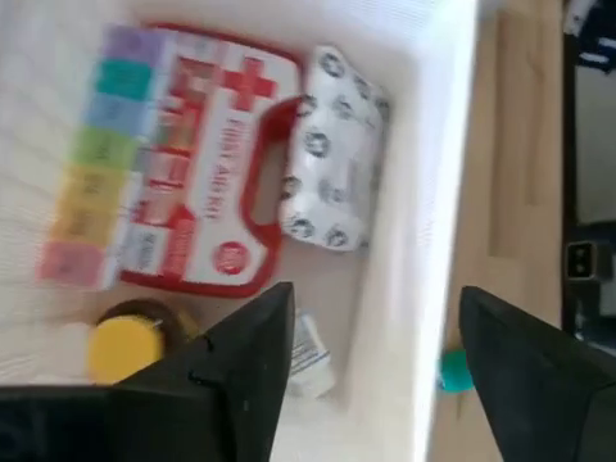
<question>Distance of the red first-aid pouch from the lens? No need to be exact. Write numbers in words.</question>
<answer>Thirty-seven centimetres.</answer>
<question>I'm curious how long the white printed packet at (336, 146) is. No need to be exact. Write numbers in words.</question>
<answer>Eighteen centimetres.</answer>
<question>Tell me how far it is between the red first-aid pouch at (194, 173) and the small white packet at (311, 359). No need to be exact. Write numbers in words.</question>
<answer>Twenty centimetres.</answer>
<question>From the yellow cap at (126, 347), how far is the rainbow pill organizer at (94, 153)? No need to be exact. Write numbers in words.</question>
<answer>Sixteen centimetres.</answer>
